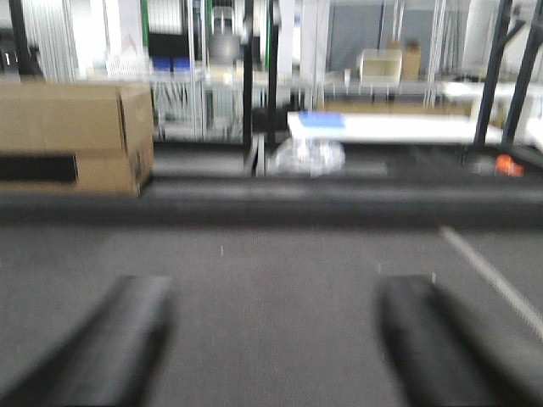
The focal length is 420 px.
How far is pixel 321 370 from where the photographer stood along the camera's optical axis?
557mm

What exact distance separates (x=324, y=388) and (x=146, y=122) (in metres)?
0.791

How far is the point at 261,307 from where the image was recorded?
0.678 m

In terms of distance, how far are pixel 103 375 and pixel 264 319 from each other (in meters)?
0.602

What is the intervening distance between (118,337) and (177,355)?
539 millimetres

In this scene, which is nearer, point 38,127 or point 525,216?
point 38,127

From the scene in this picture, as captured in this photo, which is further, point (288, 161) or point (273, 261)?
point (288, 161)

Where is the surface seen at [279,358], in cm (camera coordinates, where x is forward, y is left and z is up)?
(57.5, -1.2, -22.8)

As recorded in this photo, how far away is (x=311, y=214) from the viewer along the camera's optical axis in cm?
99.1

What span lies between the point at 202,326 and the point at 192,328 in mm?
16

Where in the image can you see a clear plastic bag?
(305, 156)

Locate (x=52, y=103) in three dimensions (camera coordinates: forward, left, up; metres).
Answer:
(0.871, 0.448, 0.178)

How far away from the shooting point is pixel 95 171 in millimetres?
936

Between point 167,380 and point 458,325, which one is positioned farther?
point 167,380

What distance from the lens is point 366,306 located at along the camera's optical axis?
68.8 cm

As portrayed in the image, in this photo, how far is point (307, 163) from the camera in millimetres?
1557

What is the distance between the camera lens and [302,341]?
0.607 metres

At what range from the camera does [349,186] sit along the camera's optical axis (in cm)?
105.1
